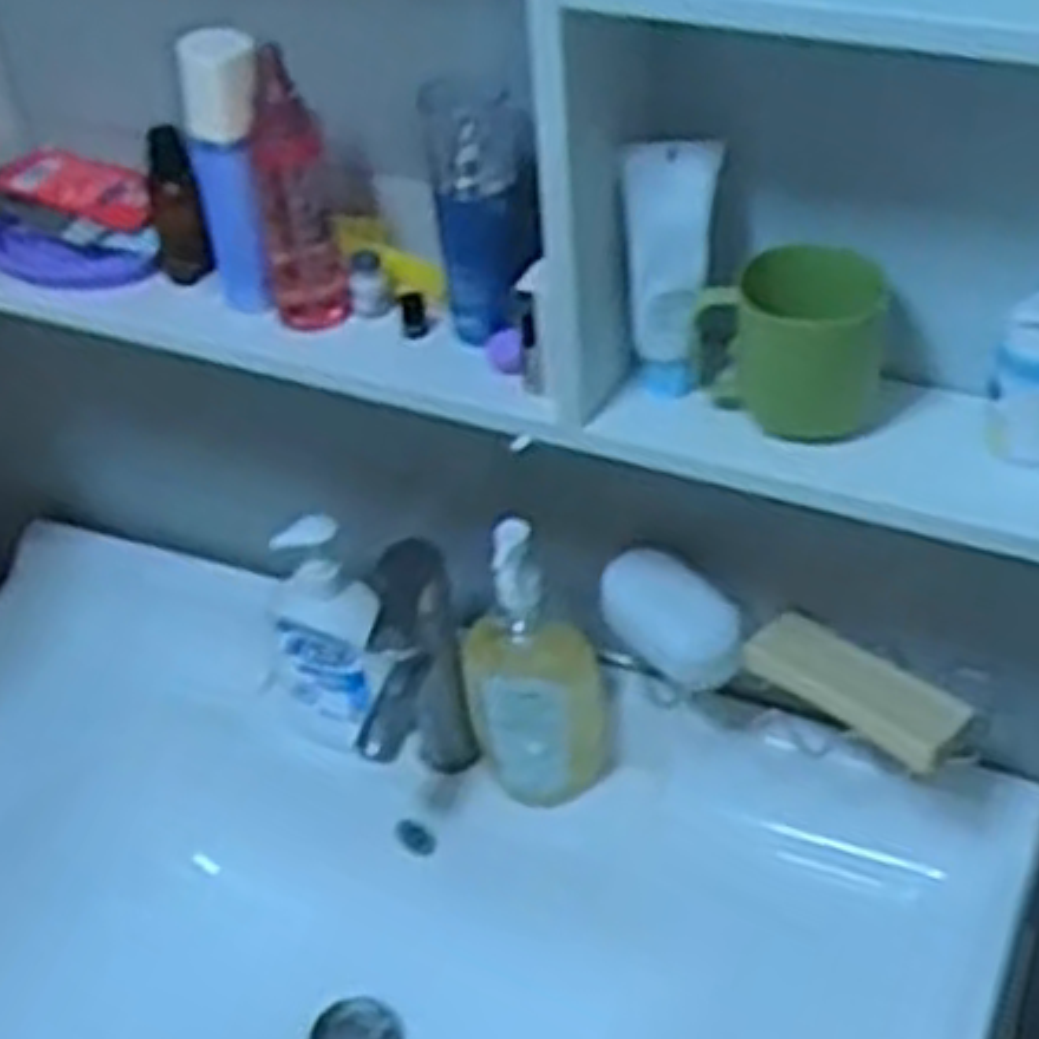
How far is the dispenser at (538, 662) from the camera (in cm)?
103.8
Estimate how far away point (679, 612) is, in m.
0.957
